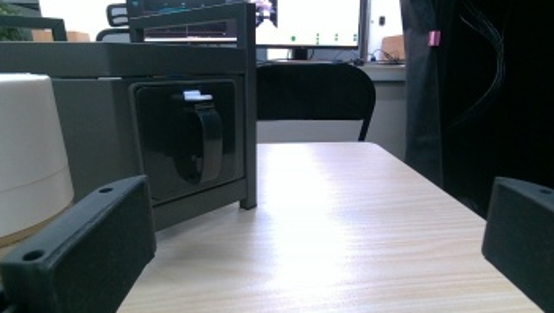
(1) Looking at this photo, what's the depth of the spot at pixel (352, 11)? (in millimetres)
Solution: Close to 1817 mm.
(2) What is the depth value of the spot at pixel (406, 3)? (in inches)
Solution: 52.7 in or so.
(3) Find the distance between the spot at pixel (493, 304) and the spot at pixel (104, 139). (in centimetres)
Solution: Straight line: 19.7 cm.
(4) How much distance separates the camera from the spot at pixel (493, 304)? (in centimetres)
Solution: Looks like 15.1 cm.
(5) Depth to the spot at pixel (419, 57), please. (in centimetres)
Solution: The camera is 132.7 cm from the spot at pixel (419, 57).
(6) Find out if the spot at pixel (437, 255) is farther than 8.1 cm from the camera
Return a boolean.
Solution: true
